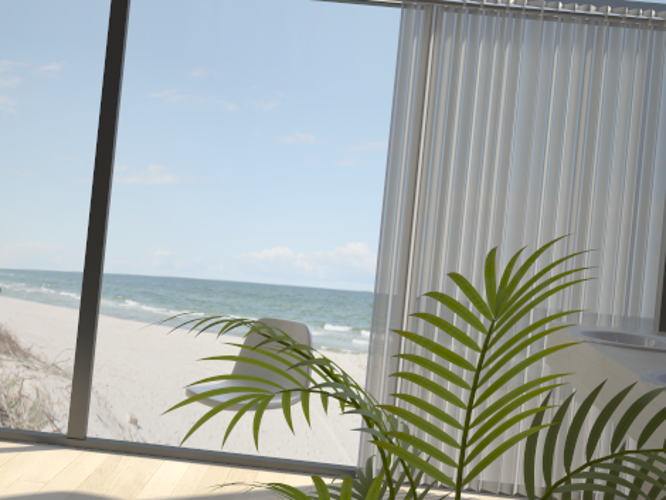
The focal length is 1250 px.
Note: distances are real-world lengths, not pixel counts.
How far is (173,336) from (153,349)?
29 centimetres

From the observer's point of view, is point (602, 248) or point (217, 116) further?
point (217, 116)

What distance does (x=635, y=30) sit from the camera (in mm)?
5241

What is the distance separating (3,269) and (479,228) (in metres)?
10.9

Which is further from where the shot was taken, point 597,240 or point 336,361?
point 336,361

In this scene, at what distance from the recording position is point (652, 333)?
5.08 metres

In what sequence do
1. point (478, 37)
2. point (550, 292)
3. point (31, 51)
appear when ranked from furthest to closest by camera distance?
1. point (31, 51)
2. point (478, 37)
3. point (550, 292)

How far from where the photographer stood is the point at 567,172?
5294mm

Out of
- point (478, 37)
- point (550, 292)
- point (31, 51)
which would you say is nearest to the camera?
point (550, 292)

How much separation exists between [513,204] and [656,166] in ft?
2.03

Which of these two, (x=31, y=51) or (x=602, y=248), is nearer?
(x=602, y=248)

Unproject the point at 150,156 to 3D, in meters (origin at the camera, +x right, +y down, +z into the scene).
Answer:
(-2.27, -1.17, 15.56)

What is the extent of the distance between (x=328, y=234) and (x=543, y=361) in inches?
412

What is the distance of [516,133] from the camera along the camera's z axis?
17.4 feet

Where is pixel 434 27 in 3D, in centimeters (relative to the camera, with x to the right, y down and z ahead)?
(43, -95, 531)

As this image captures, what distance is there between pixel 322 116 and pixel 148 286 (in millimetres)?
3043

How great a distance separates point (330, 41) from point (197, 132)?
2023 mm

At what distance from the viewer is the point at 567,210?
5274 millimetres

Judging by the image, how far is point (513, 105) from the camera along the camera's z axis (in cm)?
526

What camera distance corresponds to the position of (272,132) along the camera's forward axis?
1569 centimetres

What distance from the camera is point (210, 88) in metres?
15.6

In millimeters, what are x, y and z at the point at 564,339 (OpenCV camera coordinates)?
(876, 335, 4811)

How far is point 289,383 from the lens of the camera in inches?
199
